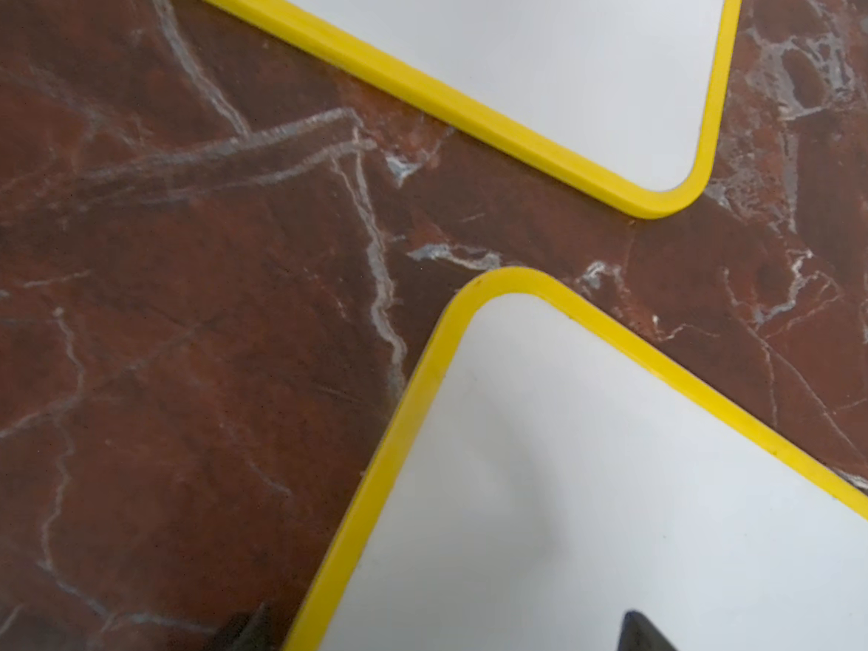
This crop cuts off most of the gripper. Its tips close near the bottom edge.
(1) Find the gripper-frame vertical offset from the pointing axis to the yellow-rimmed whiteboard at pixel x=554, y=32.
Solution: up by 100 millimeters
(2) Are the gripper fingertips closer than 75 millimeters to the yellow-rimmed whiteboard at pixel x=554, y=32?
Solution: no
